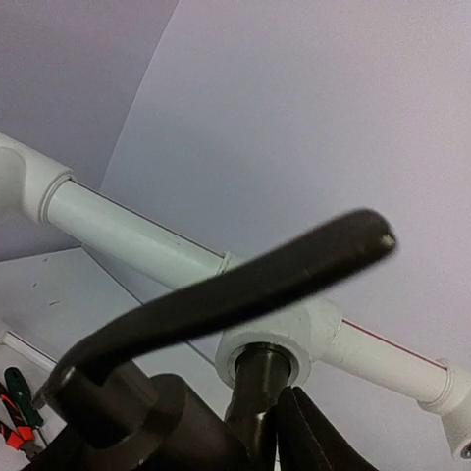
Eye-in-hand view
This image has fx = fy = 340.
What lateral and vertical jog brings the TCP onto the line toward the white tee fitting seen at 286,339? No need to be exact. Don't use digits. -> right by three centimetres / up by zero centimetres
